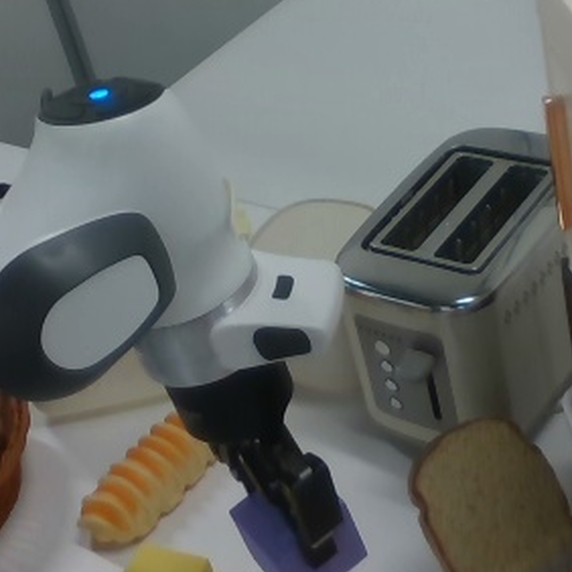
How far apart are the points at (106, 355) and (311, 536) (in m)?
0.21
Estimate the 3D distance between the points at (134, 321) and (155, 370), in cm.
8.9
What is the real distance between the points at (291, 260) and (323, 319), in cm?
5.6
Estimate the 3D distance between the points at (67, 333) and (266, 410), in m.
0.17
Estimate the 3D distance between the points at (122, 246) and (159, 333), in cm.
8.5
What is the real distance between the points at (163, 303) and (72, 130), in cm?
10.4
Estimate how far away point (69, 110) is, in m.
0.64
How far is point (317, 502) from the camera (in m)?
0.75
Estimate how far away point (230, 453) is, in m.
0.80
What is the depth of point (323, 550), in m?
0.80
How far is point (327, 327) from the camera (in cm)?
69.4
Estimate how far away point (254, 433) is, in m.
0.74
